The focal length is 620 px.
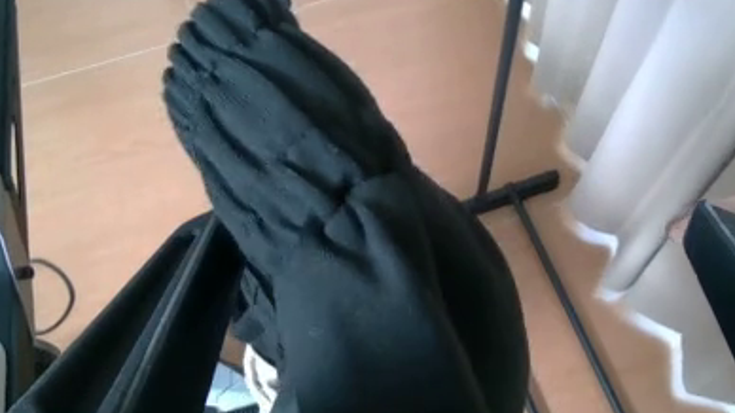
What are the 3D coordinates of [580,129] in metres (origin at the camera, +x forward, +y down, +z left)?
(1.402, -0.178, -0.500)

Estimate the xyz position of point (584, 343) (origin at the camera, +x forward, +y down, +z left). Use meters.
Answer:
(1.262, 0.297, -0.469)

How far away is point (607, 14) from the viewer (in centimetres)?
117.9

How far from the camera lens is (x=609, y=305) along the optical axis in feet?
4.290

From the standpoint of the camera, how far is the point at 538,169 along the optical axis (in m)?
1.491

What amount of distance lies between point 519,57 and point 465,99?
209mm

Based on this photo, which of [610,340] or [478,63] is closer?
[610,340]

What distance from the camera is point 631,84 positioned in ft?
3.545

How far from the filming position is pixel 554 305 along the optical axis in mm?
1317

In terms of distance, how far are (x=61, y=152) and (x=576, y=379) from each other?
133.3 cm

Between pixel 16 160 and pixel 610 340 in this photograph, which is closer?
pixel 16 160

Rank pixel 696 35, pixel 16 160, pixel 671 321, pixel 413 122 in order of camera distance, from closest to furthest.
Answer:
pixel 16 160
pixel 696 35
pixel 671 321
pixel 413 122

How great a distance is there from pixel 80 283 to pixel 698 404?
4.480 ft

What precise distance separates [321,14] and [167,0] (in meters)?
0.433

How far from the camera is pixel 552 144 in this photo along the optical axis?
152.7cm

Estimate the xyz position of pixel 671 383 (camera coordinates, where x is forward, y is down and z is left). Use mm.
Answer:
(1210, 375, -644)

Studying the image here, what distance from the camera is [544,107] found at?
1.589 metres

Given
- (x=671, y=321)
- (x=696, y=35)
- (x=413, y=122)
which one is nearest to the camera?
(x=696, y=35)

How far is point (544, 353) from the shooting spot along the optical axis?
126.2cm

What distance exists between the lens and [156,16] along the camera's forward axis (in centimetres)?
178.6

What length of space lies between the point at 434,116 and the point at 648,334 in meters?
0.757

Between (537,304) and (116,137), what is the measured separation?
43.46 inches

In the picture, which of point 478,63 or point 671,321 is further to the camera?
point 478,63
